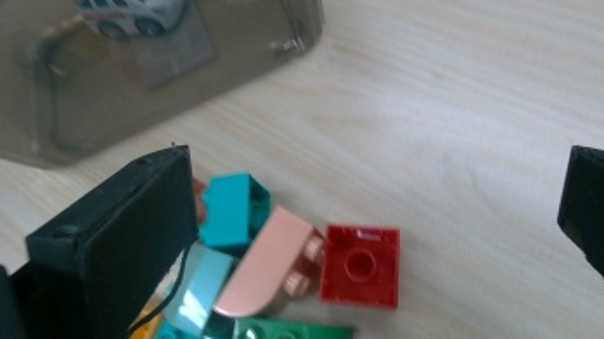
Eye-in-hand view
**the square red brick at pixel (359, 263), width
Reply in plain English.**
Looks like 31 millimetres.

**If you stretched a string from the teal brick at pixel (231, 210) straight to the square red brick at pixel (359, 263), how long would it be? Reply in plain English.**
Estimated: 60 millimetres.

**Give me the depth of the rounded pink brick at pixel (265, 263). Reply in plain English.**
It's about 153 millimetres away.

